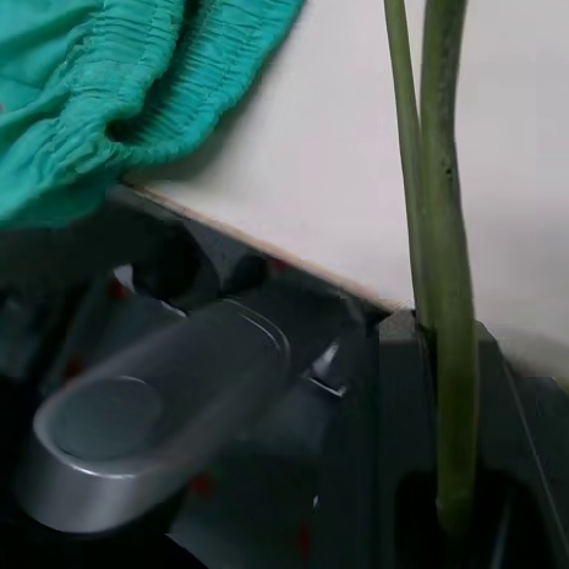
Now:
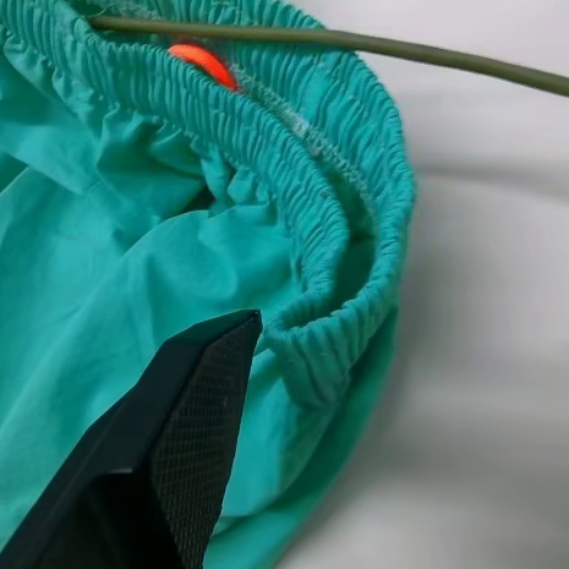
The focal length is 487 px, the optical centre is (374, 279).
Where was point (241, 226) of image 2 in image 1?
out of view
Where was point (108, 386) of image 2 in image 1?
out of view
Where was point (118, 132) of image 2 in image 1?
out of view
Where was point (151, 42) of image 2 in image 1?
out of view
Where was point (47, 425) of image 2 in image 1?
out of view
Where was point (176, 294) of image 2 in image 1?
out of view
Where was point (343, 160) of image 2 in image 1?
out of view
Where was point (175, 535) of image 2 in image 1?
on the gripper
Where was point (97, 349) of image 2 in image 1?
out of view
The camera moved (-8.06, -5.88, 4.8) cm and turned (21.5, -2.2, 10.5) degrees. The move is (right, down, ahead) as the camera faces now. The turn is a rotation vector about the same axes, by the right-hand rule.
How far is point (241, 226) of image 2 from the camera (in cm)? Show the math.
Same point in image 1: out of view, so can't triangulate
Depth ≈ 13.7 cm
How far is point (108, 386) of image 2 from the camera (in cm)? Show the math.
Same point in image 1: out of view, so can't triangulate
Depth ≈ 13.5 cm
